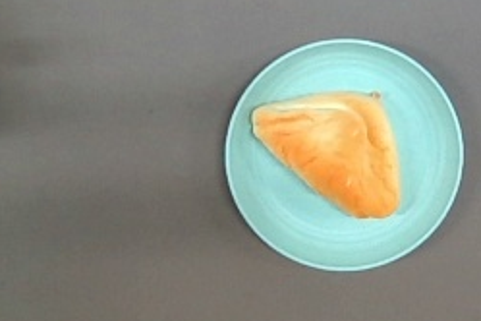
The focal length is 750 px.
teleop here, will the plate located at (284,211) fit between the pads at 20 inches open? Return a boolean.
True
